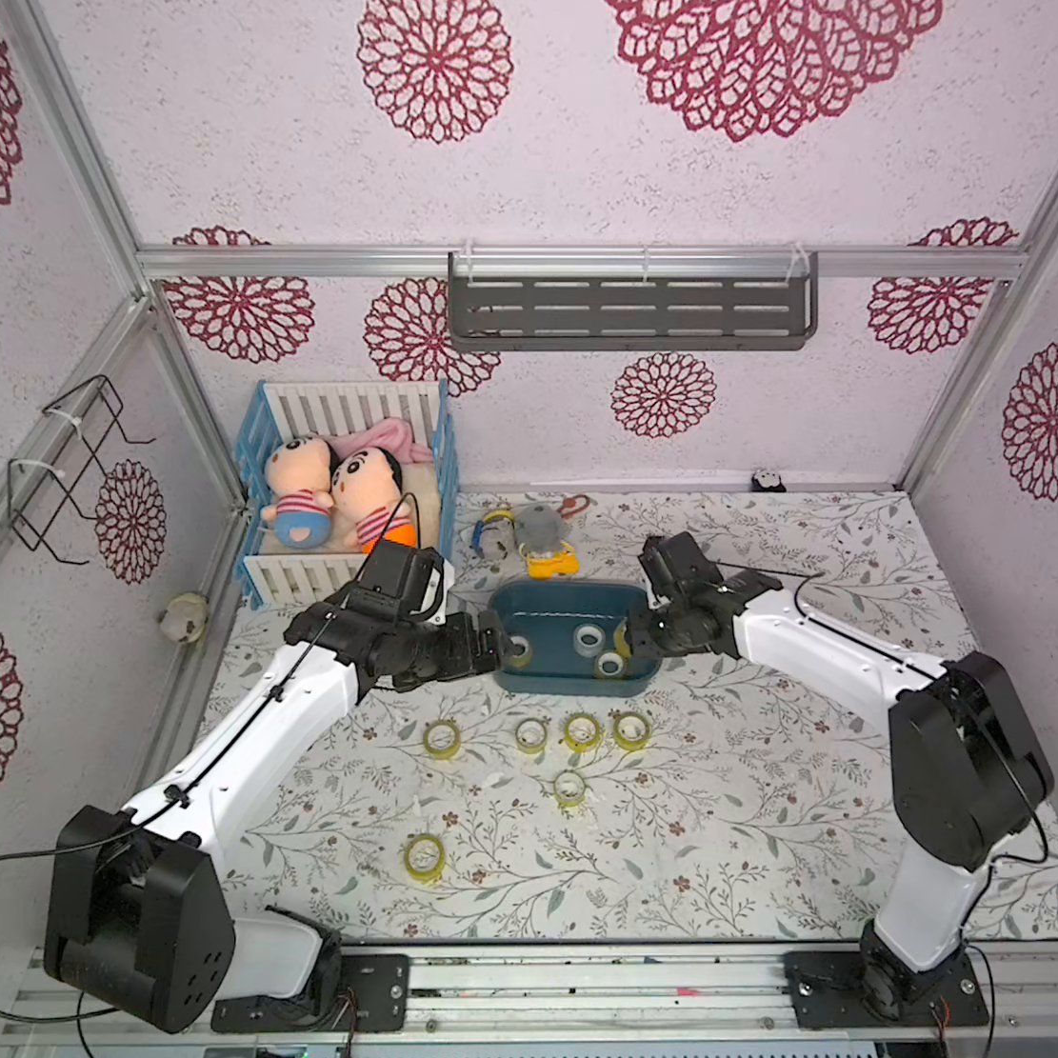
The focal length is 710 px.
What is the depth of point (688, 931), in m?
0.80
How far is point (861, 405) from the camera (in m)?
1.16
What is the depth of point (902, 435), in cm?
120.1
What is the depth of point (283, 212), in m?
0.91
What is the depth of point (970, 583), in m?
1.12
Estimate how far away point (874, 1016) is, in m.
0.73
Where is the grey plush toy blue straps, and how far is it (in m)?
(494, 534), 1.112 m
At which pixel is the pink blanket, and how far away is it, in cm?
(396, 435), 112.6 cm
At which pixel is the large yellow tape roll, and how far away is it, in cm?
(442, 740), 94.5 cm
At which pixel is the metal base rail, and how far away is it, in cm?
(465, 998), 77.0 cm
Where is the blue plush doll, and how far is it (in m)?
(300, 470), 1.074 m
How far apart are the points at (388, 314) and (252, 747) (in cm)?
73.0
